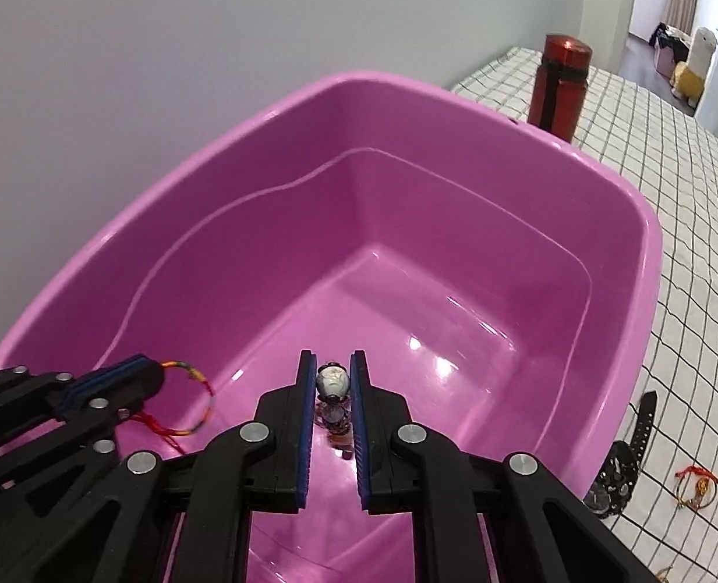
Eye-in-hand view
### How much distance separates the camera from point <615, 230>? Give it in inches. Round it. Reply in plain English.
From the viewpoint of this photo, point <615, 230> is 7 in away.

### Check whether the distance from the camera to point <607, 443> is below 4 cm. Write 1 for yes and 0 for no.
0

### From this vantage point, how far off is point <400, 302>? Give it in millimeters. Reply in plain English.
In this image, the depth of point <400, 302> is roughly 336 mm.

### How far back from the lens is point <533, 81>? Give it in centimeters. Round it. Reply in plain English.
The range from the camera to point <533, 81> is 57 cm.

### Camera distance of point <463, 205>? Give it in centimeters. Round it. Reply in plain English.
Point <463, 205> is at a depth of 26 cm.

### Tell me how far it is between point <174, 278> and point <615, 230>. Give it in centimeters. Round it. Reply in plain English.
The distance from point <174, 278> to point <615, 230> is 28 cm.

